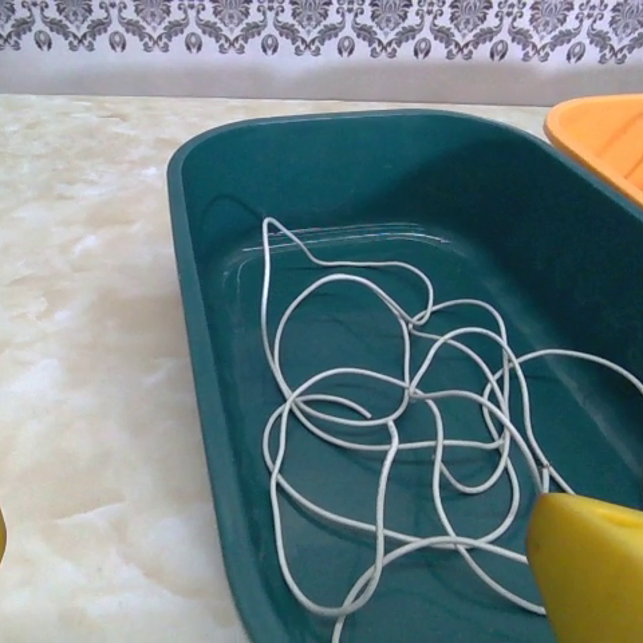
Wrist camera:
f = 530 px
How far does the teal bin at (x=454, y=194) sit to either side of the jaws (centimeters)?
9.5 centimeters right.

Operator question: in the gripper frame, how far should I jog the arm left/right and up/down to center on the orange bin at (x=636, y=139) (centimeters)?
20.1 centimeters right and 3.9 centimeters up.

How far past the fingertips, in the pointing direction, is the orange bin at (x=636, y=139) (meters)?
0.230 meters.

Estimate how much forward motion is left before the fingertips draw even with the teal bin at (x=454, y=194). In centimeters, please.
19.7 centimeters.

